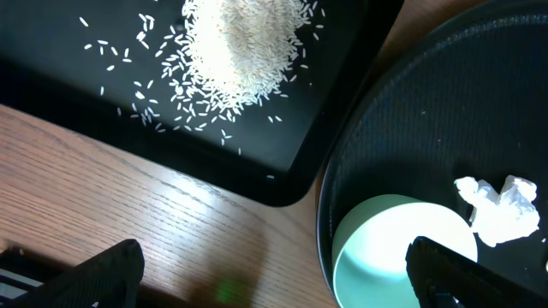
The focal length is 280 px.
What is the projected distance from the fingertips to the rectangular black tray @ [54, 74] along the approach direction?

5.7 in

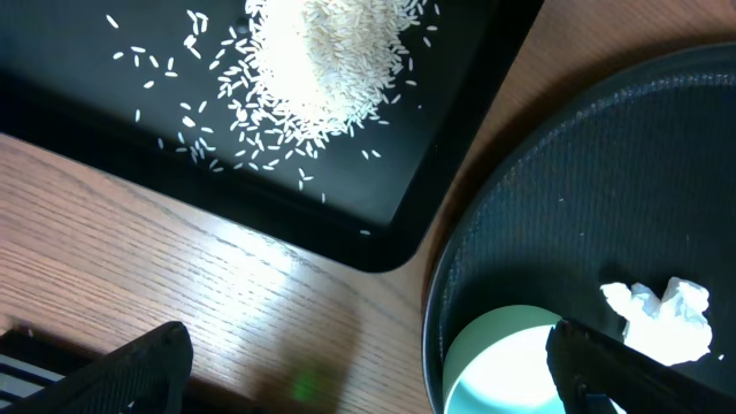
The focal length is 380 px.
What is the projected distance from the fingertips to the tissue along the approach direction?

4.7 in

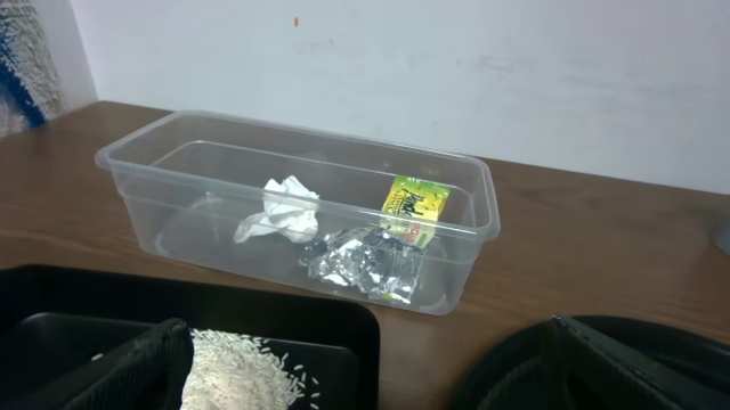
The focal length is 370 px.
What is the projected distance from the fingertips to the shallow black tray @ [62, 302] along the approach direction?

5.5 in

